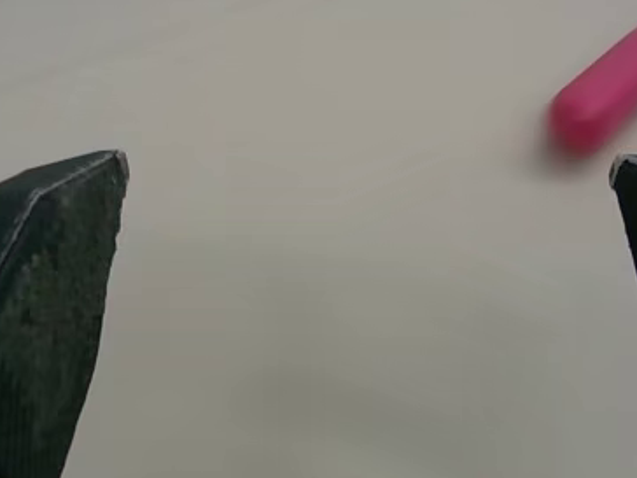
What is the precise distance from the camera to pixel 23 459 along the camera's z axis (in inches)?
2.62

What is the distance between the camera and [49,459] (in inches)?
2.86

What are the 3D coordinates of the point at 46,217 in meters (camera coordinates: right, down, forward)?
(-0.028, -0.002, 0.072)

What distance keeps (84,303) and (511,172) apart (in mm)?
168

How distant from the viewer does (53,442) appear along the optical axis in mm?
73

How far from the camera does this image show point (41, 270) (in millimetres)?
70

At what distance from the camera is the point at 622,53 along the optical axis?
22.6cm

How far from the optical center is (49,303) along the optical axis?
0.071 m

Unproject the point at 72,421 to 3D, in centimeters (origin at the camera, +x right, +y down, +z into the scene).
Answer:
(-2.7, 2.0, 7.8)

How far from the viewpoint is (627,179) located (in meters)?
0.093

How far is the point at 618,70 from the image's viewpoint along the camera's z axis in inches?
8.65

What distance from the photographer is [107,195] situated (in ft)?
0.306

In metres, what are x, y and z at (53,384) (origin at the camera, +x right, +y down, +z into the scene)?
(-0.028, 0.015, 0.073)
